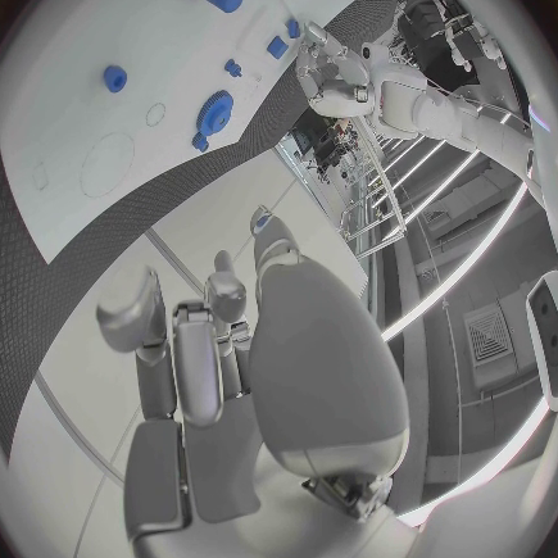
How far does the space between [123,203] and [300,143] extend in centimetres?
199.3

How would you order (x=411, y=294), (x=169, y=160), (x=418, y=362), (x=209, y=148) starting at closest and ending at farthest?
(x=169, y=160) → (x=209, y=148) → (x=418, y=362) → (x=411, y=294)

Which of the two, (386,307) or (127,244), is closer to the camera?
(127,244)

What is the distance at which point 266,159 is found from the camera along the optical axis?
1230mm

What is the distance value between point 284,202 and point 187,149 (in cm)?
110.1

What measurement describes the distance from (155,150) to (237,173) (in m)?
1.058

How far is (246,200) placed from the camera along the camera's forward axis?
116.7 centimetres

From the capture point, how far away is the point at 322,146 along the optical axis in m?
1.751

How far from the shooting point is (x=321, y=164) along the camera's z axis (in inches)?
72.04

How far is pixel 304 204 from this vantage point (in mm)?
1323

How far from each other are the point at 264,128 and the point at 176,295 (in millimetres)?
746

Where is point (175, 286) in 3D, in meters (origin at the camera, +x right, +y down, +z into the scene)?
(-0.543, 0.028, 0.811)

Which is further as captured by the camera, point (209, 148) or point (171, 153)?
point (209, 148)

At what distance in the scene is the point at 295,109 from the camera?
0.517 metres

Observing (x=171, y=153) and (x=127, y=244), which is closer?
(x=171, y=153)

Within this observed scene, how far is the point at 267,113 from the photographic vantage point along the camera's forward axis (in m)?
0.387

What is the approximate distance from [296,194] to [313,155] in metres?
0.940

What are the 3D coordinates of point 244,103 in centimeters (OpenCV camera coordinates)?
(-6.2, -26.7, 26.2)

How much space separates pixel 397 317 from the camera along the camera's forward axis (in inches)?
94.10

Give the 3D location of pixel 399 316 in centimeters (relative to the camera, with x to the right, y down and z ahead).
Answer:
(192.9, 45.4, 236.8)

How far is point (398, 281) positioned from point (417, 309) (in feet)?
4.708

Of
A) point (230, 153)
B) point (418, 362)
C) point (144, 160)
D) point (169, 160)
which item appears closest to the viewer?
point (144, 160)

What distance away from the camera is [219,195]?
1052 mm
